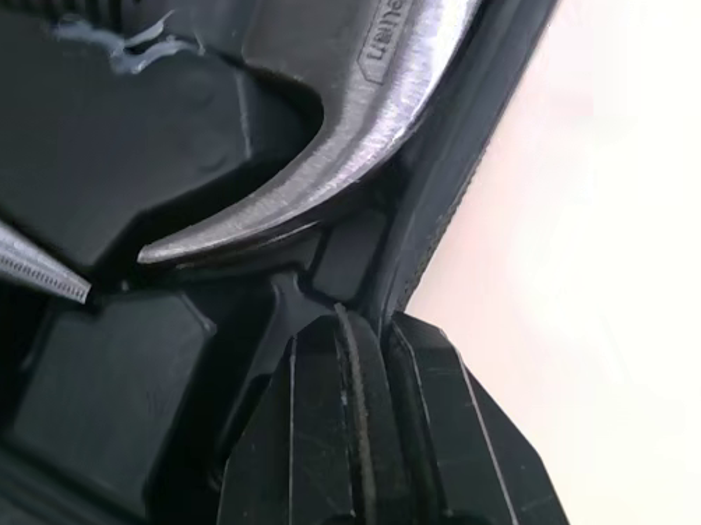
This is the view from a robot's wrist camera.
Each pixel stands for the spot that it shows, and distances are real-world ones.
Question: Pixel (35, 143) to pixel (496, 412), how far? Answer in a sentence.
Answer: A string stretched from pixel (35, 143) to pixel (496, 412) would measure 3.9 inches.

Question: Which of these two is further from the camera: pixel (508, 83), pixel (496, 412)? Answer in a sentence.
Answer: In terms of distance to the camera, between pixel (508, 83) and pixel (496, 412) the larger belongs to pixel (508, 83).

Question: From the camera, how far is pixel (35, 143)? Answer in a sentence.
Answer: The distance from the camera to pixel (35, 143) is 4.2 inches.

Question: Tell me if pixel (219, 342) is nearer to the camera than 2 inches. Write 1 for yes and 0 for no.
Answer: 0

